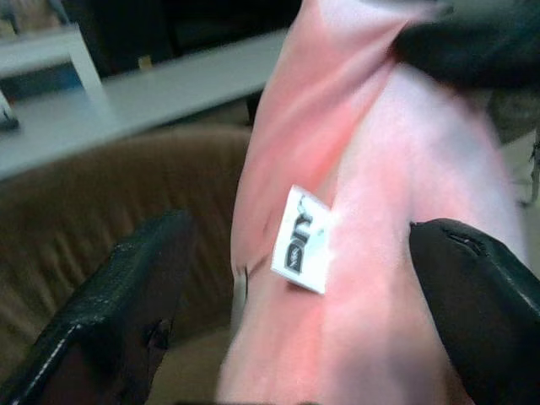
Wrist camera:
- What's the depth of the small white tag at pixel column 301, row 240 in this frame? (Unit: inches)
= 3.9
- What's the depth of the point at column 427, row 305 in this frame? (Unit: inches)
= 3.6
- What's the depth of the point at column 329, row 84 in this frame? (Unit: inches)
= 6.1
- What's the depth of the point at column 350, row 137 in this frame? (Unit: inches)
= 5.3
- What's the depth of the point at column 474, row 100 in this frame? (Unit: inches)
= 5.7
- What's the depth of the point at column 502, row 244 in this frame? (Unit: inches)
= 3.0
